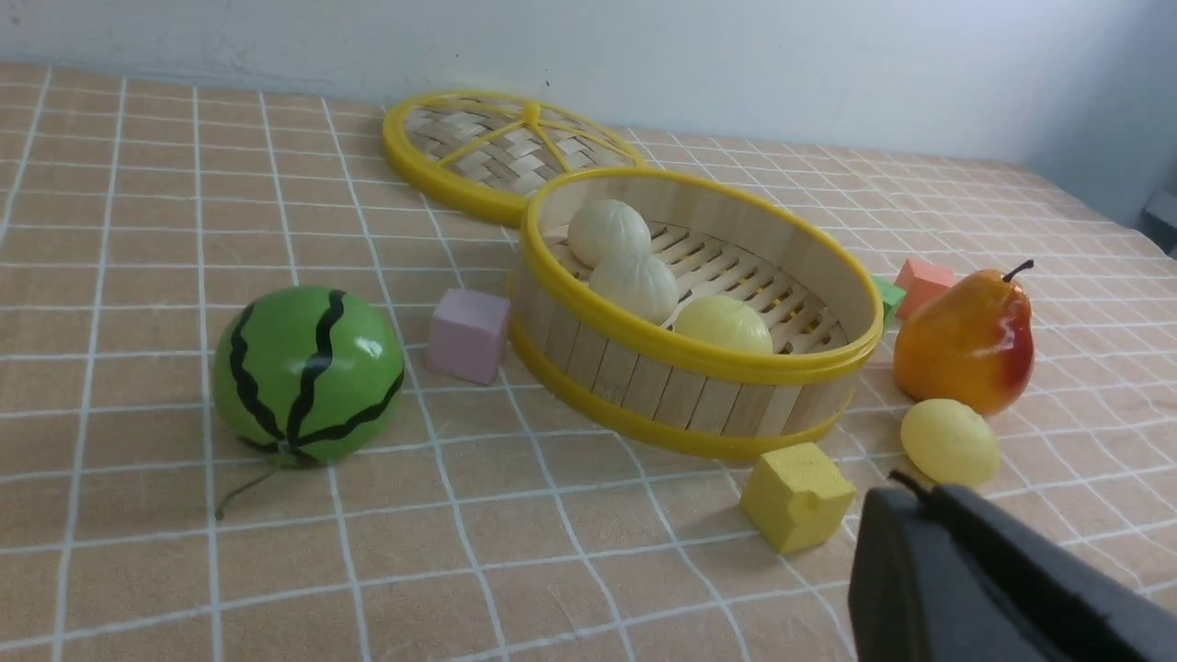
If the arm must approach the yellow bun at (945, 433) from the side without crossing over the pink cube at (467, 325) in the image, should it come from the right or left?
Right

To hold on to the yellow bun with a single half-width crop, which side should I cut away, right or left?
Left

